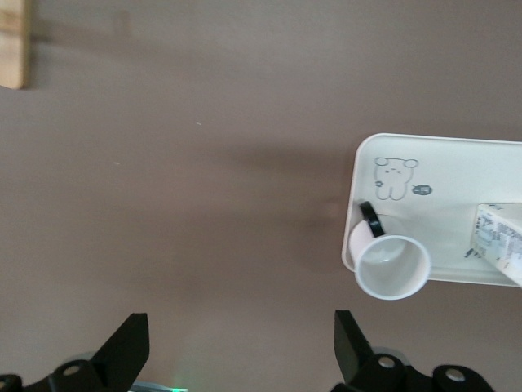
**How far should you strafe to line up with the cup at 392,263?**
Probably 20.9 cm right.

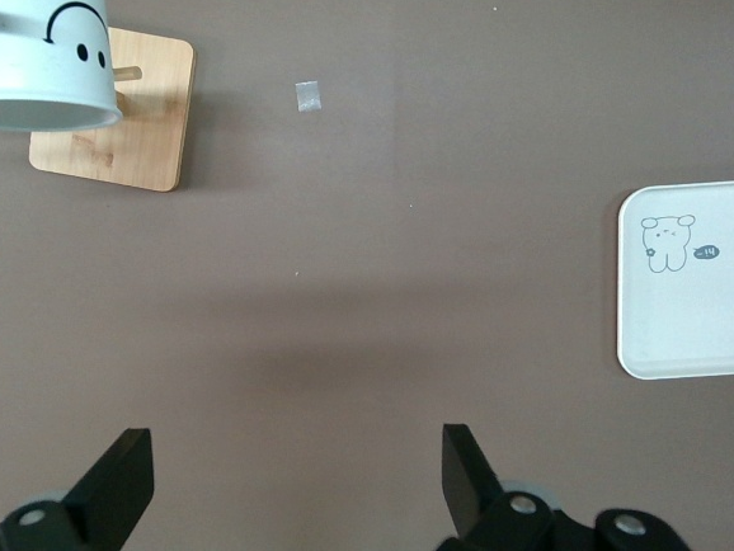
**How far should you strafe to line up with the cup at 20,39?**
Probably 14.6 cm left.

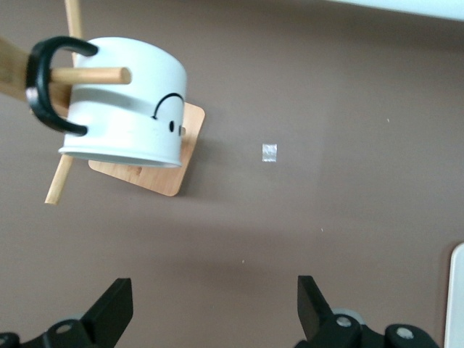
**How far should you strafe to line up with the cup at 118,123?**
Probably 7.0 cm left.

